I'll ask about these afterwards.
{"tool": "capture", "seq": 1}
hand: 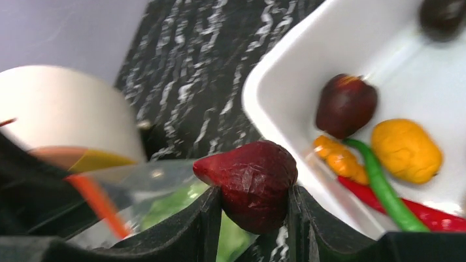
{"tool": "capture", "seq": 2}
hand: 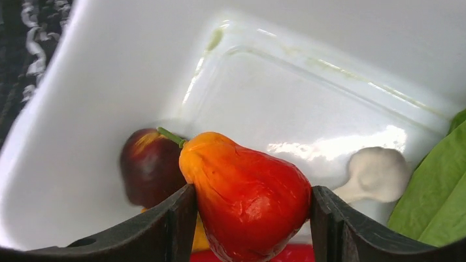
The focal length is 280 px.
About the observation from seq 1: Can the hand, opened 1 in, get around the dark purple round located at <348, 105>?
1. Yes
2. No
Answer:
2.
